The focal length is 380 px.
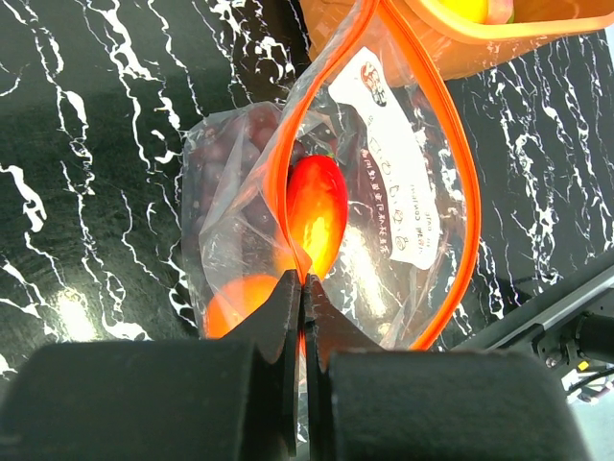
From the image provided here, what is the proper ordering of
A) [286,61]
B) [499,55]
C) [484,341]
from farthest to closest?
[484,341] > [286,61] > [499,55]

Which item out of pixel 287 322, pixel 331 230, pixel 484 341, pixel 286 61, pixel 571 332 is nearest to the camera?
pixel 287 322

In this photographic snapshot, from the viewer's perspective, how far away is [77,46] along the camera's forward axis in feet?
0.99

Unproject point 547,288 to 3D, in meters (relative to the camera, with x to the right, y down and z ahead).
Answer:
(0.338, 0.077, 0.524)

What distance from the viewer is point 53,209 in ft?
0.96

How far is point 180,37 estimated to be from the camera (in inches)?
13.18

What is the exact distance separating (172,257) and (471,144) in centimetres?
38.2

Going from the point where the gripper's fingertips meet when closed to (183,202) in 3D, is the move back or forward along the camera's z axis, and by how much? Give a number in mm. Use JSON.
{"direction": "forward", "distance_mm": 178}

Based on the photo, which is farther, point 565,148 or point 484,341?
point 565,148

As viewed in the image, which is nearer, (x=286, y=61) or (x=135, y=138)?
(x=135, y=138)

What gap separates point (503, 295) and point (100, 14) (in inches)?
21.10

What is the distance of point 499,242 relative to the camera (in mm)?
488

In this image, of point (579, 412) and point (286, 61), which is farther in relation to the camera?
point (579, 412)

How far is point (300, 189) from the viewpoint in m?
0.25

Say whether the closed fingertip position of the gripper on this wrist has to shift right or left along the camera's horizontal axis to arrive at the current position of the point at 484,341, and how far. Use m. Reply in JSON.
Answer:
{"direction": "right", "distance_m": 0.229}

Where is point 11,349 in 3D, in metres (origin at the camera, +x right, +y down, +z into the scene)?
(-0.225, 0.087, 0.281)

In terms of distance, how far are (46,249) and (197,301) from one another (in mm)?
124

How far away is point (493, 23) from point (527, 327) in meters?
0.40

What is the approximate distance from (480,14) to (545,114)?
0.32 m

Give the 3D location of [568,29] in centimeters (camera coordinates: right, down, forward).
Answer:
(20.0, -15.7, 28.5)

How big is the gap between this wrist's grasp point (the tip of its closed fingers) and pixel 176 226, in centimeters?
21.6

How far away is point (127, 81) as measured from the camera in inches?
12.46

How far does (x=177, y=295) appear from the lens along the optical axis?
329mm

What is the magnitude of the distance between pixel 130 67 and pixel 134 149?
7.0 centimetres

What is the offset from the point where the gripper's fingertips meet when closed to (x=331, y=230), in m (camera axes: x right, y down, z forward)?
(0.018, -0.021, 0.111)

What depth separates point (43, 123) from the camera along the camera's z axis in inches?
11.50

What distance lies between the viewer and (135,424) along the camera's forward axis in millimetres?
30
